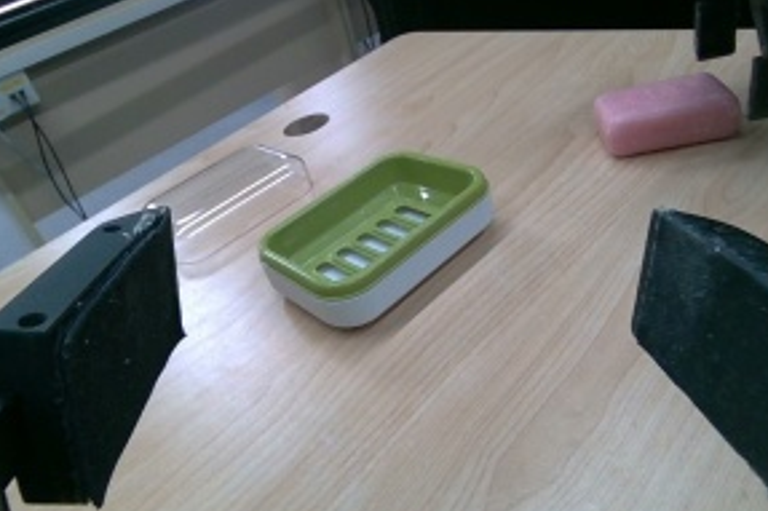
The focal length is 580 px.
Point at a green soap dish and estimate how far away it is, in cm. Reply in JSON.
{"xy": [354, 250], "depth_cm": 36.8}
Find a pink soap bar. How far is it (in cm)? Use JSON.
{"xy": [675, 113], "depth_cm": 36.1}
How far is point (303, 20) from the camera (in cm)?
180.8
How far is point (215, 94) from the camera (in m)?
1.714
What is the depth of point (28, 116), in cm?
145.2
